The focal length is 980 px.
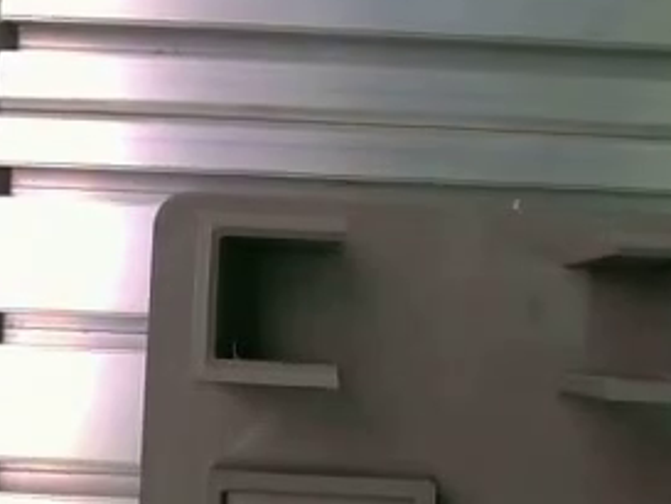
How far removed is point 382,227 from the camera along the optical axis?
260 millimetres

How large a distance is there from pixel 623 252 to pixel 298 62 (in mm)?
101

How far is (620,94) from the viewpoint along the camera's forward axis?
0.898ft

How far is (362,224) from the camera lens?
0.26 m

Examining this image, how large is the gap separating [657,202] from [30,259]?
171 mm

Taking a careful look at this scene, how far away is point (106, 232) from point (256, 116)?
5.2 centimetres

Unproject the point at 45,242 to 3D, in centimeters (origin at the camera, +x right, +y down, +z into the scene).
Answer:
(-7.9, -0.3, 25.9)

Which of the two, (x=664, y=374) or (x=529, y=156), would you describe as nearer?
(x=664, y=374)

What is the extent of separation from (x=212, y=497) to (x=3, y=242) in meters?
0.09

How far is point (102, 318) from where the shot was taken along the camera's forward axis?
260 millimetres

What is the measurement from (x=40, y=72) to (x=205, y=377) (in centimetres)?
10.5

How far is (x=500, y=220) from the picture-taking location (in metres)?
0.26

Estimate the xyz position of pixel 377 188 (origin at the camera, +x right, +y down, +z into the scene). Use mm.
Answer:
(11, -17, 267)

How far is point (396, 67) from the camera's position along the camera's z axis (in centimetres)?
27.0

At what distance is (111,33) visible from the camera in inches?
10.46

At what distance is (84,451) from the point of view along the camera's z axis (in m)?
0.26

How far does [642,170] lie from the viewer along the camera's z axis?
27.2 cm

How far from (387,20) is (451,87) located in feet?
0.08

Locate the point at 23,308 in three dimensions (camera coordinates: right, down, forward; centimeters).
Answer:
(-8.4, 1.5, 25.7)
